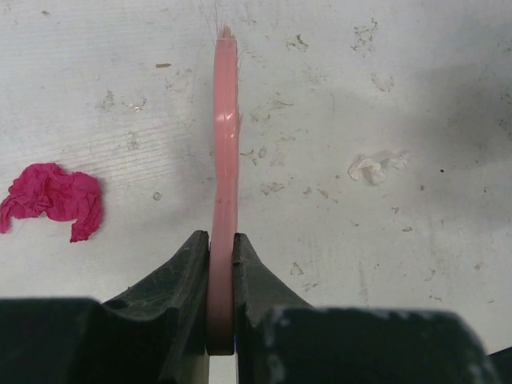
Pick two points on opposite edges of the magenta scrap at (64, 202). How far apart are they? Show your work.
Real size ≈ 7.1 cm
Endpoints: (7, 196), (102, 207)
Size in pixels = √((102 − 7)² + (207 − 196)²) = 96 px
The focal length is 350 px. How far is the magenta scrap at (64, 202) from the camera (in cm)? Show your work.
Depth = focal length × real size ÷ size in pixels = 350 × 7.1 ÷ 96 = 25.9 cm
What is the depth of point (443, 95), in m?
0.353
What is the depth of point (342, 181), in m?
0.333
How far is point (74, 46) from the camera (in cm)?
28.0
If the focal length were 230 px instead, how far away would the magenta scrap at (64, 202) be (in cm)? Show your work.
Depth = focal length × real size ÷ size in pixels = 230 × 7.1 ÷ 96 = 17.0 cm
